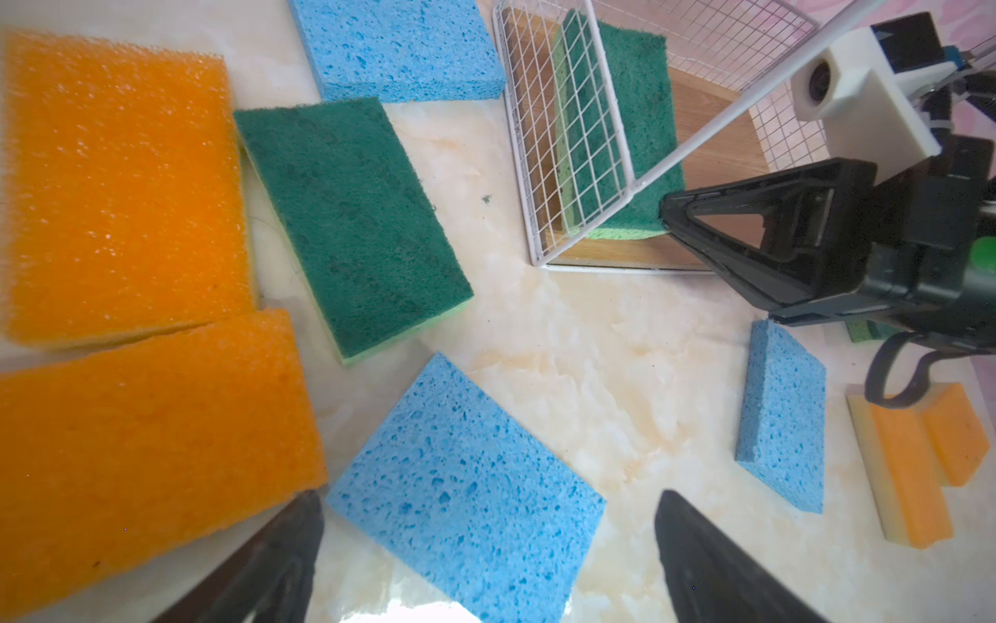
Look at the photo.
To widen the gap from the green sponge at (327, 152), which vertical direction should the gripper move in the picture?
down
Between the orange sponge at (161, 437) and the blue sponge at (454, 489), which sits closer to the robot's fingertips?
the blue sponge
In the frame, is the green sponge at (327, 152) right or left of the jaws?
left
